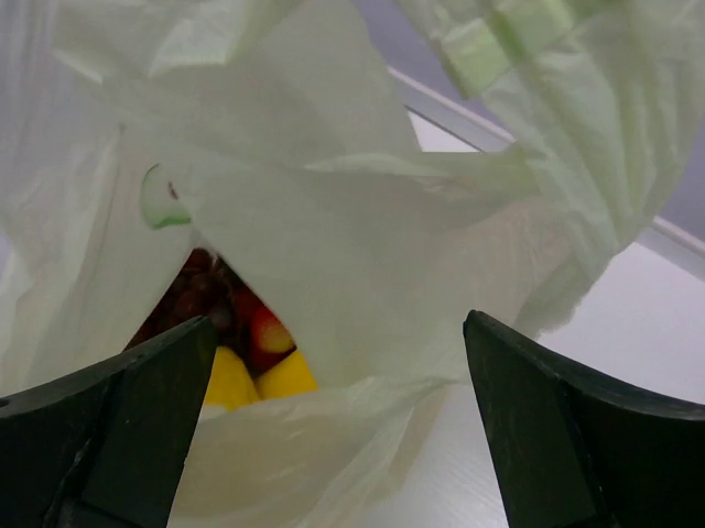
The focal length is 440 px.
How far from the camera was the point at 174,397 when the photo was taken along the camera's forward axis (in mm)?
116

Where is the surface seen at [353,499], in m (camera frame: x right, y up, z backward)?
(-0.001, -0.159, -0.294)

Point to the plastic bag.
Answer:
[331,220]

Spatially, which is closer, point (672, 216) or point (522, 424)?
point (522, 424)

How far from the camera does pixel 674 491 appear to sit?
56mm

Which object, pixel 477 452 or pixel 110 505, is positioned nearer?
pixel 110 505

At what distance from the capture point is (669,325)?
0.33 metres

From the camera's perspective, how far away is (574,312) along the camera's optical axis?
1.108ft

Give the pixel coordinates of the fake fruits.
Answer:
(248, 369)

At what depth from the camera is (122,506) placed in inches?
3.55

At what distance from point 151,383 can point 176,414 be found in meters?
0.02

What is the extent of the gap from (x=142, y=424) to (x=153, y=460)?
0.47 inches

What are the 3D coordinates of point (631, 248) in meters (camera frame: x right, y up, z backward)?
(0.229, 0.016, -0.357)

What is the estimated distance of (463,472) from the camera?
0.30 m

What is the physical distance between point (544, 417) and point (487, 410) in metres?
0.04

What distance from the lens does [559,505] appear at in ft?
0.27

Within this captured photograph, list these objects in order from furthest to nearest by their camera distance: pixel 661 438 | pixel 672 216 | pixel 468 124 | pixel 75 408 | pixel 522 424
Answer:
pixel 468 124
pixel 672 216
pixel 522 424
pixel 75 408
pixel 661 438

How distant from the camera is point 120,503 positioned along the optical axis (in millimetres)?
89
